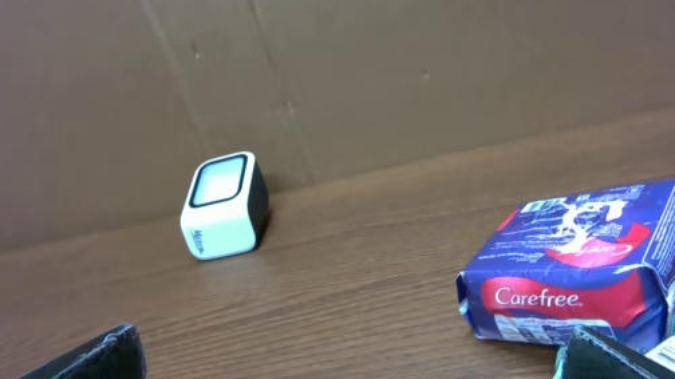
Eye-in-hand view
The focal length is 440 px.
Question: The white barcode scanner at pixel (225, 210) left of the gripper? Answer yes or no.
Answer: Yes

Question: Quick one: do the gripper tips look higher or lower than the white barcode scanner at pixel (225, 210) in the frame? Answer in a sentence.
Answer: The gripper tips are lower in the frame.

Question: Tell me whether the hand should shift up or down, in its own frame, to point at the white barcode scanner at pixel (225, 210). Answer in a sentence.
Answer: To aim directly at the white barcode scanner at pixel (225, 210), the end effector must shift, in its own frame, down.

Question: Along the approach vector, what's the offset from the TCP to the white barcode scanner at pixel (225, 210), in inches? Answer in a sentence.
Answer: Along the gripper's pointing direction, the white barcode scanner at pixel (225, 210) lies ahead of the fingertips by 15.3 in.

